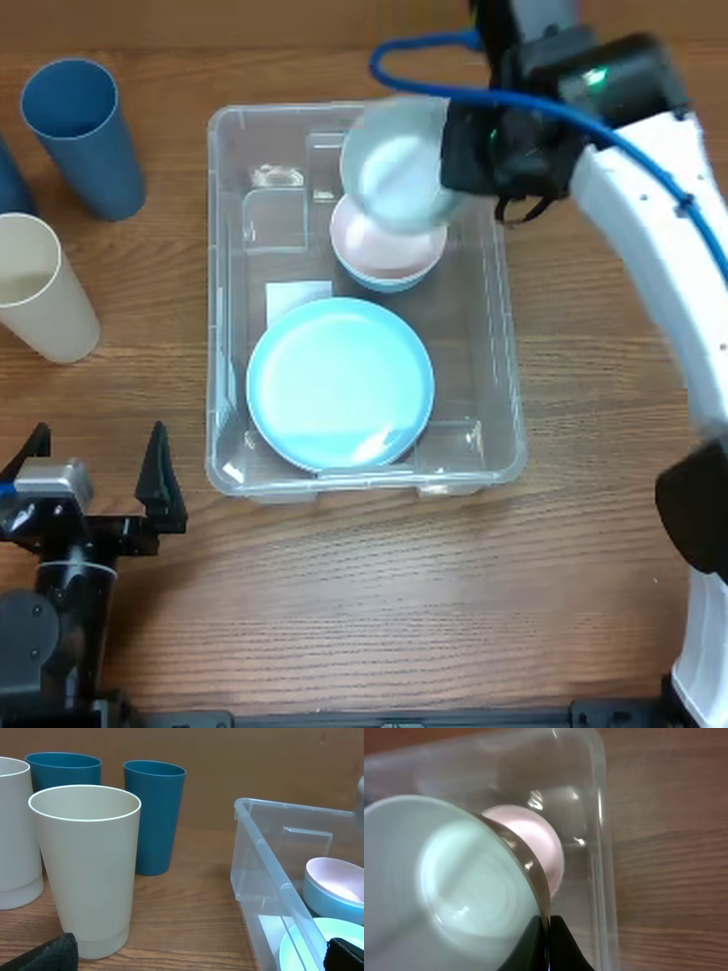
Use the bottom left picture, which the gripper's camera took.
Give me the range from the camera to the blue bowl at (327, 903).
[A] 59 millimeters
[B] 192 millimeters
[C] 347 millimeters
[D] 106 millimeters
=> C
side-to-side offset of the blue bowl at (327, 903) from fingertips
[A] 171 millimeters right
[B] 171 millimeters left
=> A
